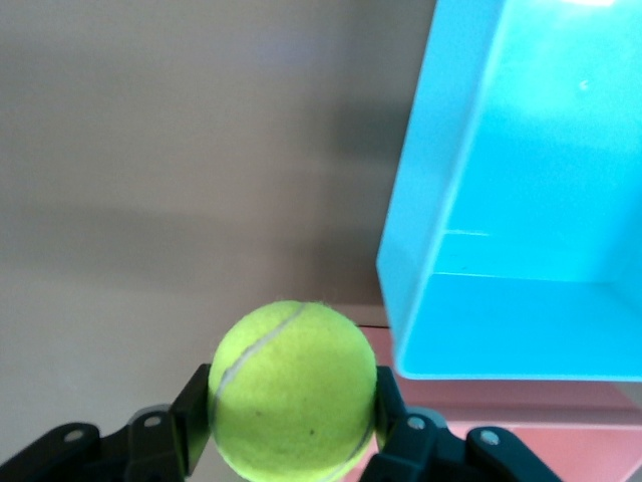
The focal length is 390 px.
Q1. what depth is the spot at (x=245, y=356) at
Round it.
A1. Roughly 0.13 m.

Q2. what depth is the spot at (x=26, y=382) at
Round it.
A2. Roughly 0.33 m.

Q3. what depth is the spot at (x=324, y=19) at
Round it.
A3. Roughly 0.22 m.

